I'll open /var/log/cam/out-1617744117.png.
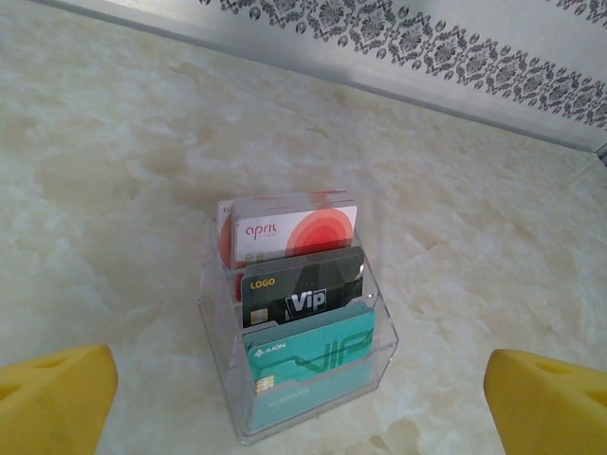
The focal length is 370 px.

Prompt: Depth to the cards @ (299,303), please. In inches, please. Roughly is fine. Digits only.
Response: 9

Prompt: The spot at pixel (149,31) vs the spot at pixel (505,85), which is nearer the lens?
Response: spot at pixel (149,31)

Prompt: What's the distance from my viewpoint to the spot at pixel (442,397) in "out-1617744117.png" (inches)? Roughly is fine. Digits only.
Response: 11

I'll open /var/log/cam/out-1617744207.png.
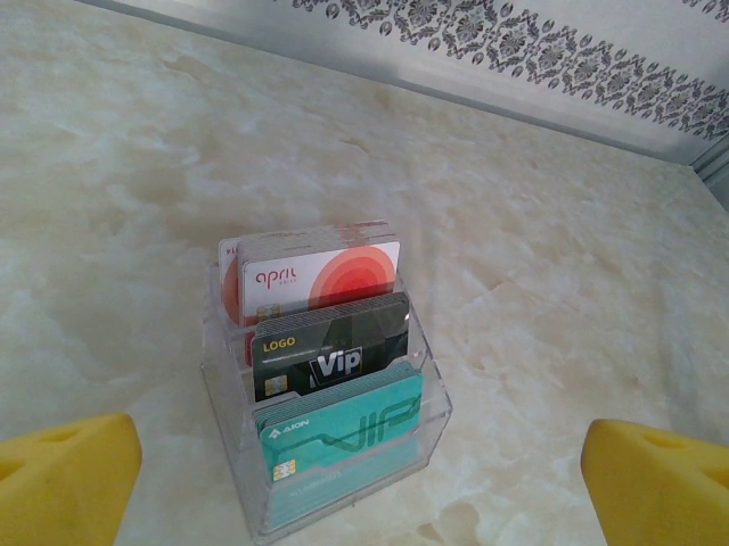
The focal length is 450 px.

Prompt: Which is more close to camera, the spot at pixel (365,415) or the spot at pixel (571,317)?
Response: spot at pixel (365,415)

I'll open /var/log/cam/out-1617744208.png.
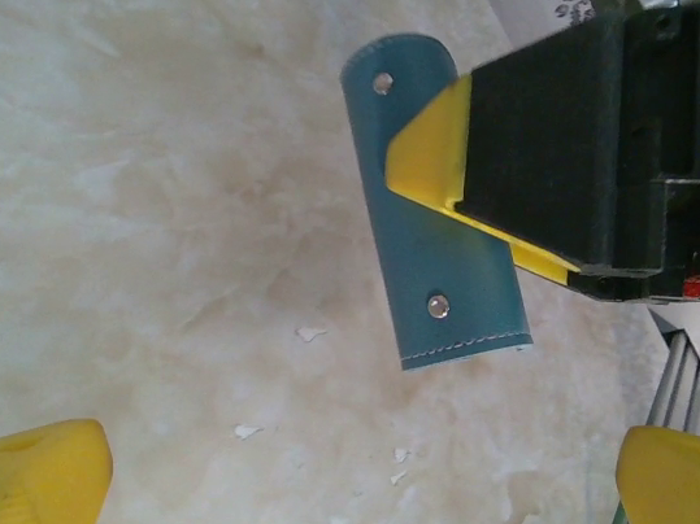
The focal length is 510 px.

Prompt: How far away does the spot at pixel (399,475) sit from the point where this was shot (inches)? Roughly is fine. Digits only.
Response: 9

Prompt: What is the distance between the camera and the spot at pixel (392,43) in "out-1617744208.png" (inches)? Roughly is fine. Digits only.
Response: 6

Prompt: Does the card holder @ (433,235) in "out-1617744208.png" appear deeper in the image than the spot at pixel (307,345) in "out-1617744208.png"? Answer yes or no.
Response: no

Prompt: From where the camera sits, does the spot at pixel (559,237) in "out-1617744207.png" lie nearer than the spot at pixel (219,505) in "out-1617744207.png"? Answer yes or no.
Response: no

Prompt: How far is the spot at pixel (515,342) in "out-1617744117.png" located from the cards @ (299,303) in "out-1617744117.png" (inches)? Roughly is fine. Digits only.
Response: 9

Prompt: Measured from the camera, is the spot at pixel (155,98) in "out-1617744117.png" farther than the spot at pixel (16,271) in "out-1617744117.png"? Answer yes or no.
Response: yes

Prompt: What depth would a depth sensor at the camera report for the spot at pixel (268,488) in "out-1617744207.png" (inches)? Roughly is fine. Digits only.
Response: 7

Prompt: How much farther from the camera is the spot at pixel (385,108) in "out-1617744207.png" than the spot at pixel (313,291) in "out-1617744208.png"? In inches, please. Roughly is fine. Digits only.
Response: 9

